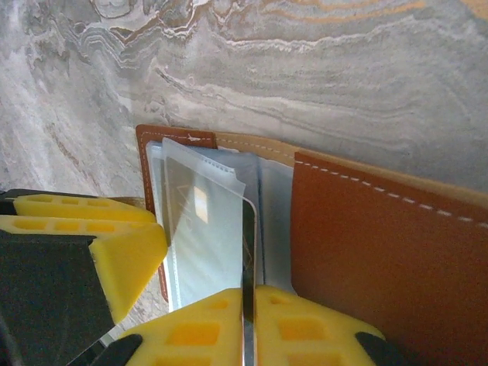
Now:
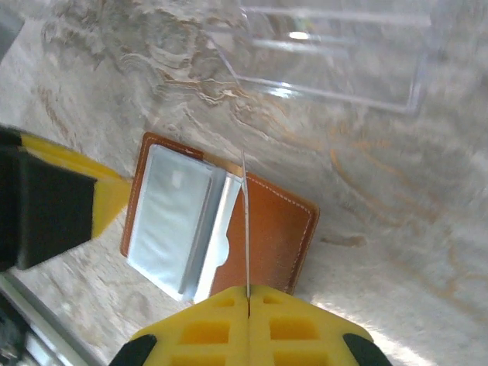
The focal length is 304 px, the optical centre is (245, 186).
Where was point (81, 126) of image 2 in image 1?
[84, 151]
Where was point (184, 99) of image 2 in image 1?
[152, 53]
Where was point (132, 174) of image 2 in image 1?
[140, 192]
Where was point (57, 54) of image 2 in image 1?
[42, 77]
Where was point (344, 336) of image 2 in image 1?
on the gripper
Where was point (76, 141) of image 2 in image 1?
[86, 170]
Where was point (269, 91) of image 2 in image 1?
out of view
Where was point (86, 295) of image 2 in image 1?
hidden
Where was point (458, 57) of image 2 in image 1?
out of view
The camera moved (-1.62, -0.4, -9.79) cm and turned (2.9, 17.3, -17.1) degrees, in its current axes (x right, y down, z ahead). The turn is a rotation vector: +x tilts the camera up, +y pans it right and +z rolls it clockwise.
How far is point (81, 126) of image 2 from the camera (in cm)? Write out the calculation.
In image 1: (84, 151)
Lens distortion: small
With the camera's turn undone = (84, 151) rotated by (-2.9, -17.3, 17.1) degrees = (-35, 88)
Shift in x = -35 - 81 = -116 px
Pixels from centre = -35 - 245 = -280 px
Depth = (focal length * move right - pixels from centre * move ahead) / shift = (304 * (-1.62) - (-280) * (-9.79)) / (-116) = (-492.48 - 2741.2) / (-116) = -3233.68 / (-116) = 27.9 cm
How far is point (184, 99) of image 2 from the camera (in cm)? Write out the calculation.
In image 1: (152, 53)
Lens distortion: small
With the camera's turn undone = (152, 53) rotated by (-2.9, -17.3, 17.1) degrees = (92, 17)
Shift in x = 92 - 184 = -92 px
Pixels from centre = 92 - 245 = -153 px
Depth = (focal length * move right - pixels from centre * move ahead) / shift = (304 * (-1.62) - (-153) * (-9.79)) / (-92) = (-492.48 - 1497.87) / (-92) = -1990.35 / (-92) = 21.6 cm
